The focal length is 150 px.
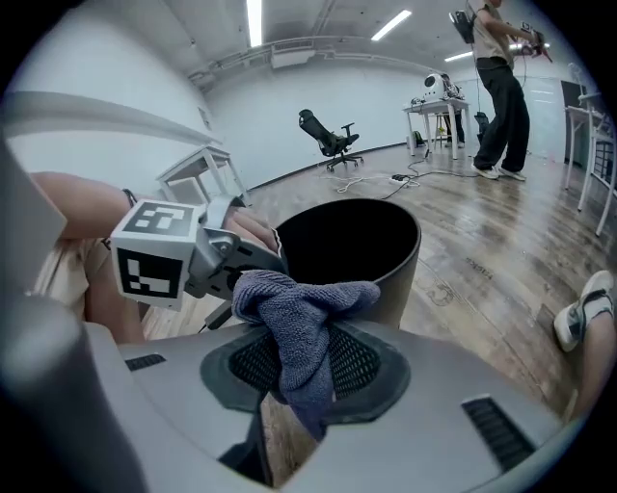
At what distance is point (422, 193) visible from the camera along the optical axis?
726mm

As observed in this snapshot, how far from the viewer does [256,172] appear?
10.307 feet

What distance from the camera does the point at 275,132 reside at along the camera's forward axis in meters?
2.770

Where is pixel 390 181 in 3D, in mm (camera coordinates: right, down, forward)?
(674, -503, 1019)

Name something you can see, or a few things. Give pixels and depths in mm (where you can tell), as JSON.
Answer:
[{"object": "person", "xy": [501, 91]}, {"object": "office chair", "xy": [330, 140], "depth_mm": 1865}, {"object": "blue-grey cloth", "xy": [299, 318], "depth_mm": 77}]

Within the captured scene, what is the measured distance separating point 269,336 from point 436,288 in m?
0.419

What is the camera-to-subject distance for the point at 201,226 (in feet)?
0.369

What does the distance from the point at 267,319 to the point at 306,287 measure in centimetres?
3.0

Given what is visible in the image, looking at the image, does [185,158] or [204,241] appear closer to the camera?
[204,241]

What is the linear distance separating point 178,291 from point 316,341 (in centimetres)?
12.9

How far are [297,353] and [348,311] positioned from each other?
44mm

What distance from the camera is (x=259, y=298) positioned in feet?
0.266

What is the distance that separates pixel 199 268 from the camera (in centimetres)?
11.1

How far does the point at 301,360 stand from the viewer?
0.074 metres

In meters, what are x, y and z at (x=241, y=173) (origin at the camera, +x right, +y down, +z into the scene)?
(-1.535, -1.673, 3.096)

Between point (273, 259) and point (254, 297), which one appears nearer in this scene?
point (254, 297)

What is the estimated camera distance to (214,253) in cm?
11.8

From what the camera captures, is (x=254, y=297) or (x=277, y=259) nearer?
(x=254, y=297)
